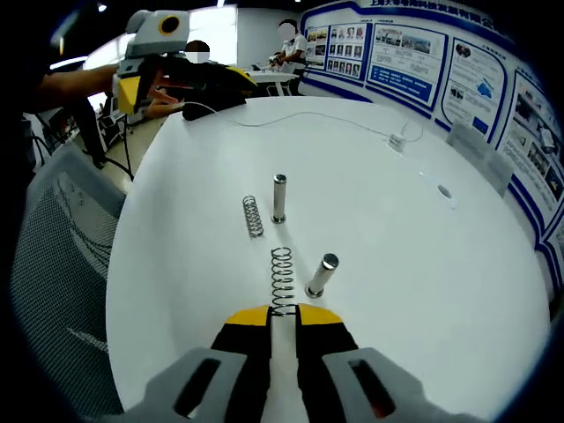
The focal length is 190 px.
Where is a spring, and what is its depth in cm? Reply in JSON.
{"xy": [278, 293], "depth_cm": 15.6}
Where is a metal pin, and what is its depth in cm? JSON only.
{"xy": [278, 216], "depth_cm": 20.4}
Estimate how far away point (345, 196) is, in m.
0.248
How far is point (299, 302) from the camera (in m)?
0.151
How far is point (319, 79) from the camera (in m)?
3.063
